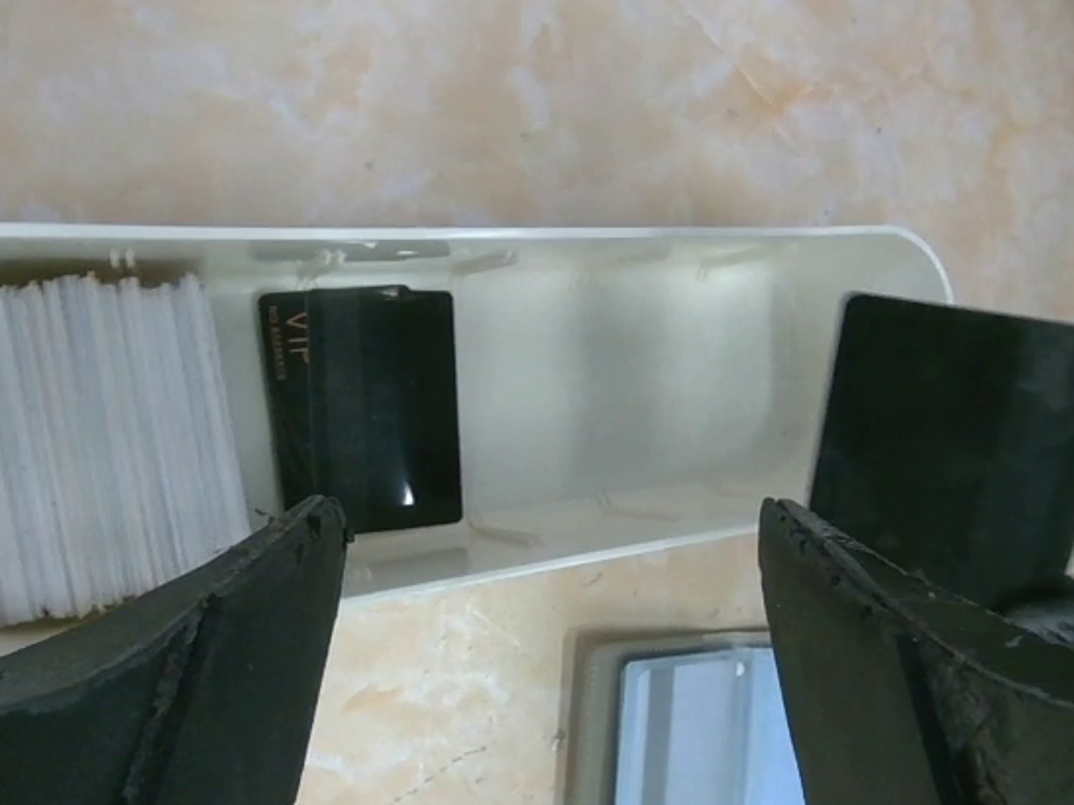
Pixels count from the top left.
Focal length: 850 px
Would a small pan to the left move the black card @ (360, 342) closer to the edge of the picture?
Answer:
no
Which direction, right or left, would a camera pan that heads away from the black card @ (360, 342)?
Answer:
right
